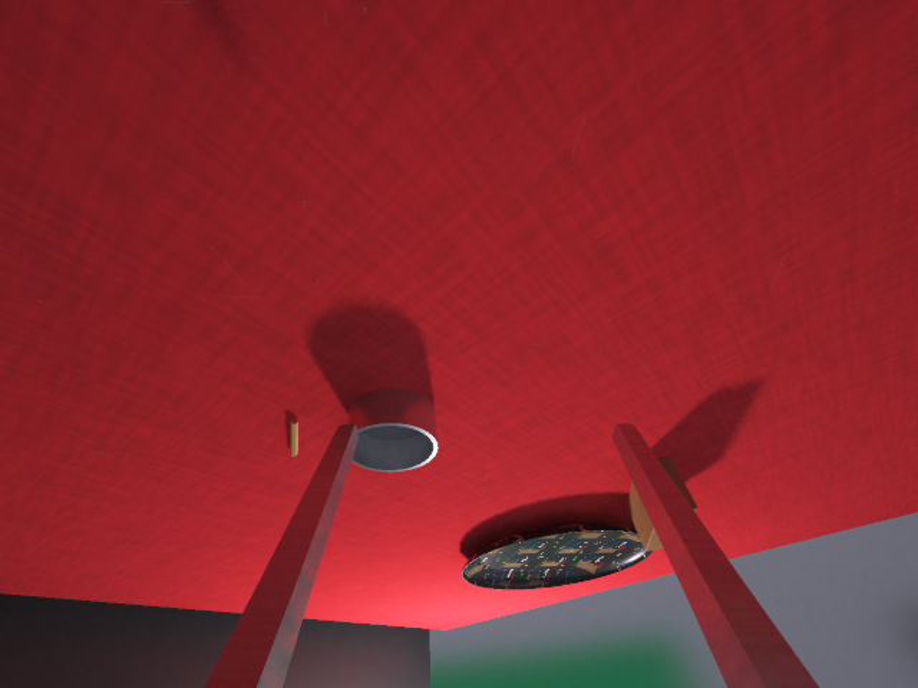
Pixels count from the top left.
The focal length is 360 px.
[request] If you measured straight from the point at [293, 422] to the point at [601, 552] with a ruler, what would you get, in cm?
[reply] Approximately 40 cm
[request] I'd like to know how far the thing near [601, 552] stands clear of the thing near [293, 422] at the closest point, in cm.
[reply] Approximately 22 cm
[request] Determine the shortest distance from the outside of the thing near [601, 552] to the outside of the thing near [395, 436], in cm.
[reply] Approximately 18 cm
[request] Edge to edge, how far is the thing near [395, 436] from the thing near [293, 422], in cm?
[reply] Approximately 3 cm
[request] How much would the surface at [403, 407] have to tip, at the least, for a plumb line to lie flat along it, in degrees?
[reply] Approximately 1 deg
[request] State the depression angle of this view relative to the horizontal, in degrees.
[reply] Approximately 46 deg
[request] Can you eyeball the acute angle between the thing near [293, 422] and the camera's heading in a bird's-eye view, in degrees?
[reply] Approximately 22 deg
